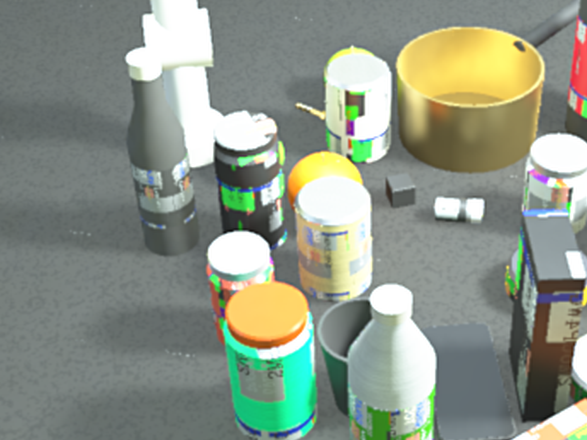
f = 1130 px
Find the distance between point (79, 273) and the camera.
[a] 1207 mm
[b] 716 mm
[a] 1207 mm

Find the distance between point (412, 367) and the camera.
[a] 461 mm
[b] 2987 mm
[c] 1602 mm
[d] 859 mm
[d] 859 mm

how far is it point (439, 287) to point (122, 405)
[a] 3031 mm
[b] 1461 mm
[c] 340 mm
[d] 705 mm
[c] 340 mm

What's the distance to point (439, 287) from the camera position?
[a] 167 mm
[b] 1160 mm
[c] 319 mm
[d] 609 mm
[b] 1160 mm

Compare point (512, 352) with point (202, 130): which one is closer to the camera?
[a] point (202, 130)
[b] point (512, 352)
[b] point (512, 352)

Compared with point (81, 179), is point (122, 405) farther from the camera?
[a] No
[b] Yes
[a] No

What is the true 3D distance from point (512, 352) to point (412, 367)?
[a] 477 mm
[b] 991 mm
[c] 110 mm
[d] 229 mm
[d] 229 mm

